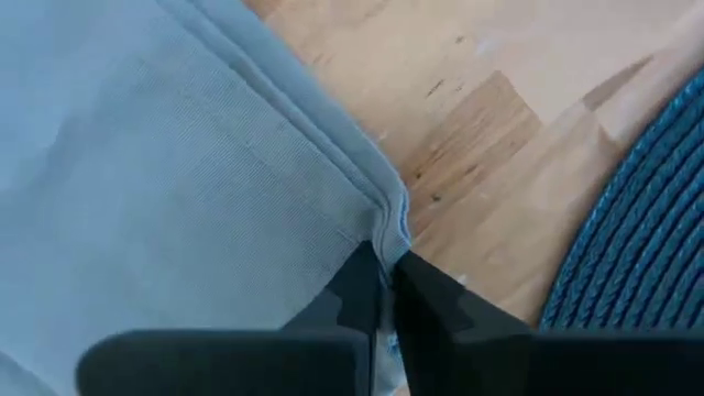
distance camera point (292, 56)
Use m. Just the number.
0.100
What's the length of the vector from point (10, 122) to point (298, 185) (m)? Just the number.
0.083
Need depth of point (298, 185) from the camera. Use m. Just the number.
0.104
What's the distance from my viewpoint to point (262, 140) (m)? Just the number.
0.103
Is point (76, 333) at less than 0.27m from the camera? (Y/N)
Y.
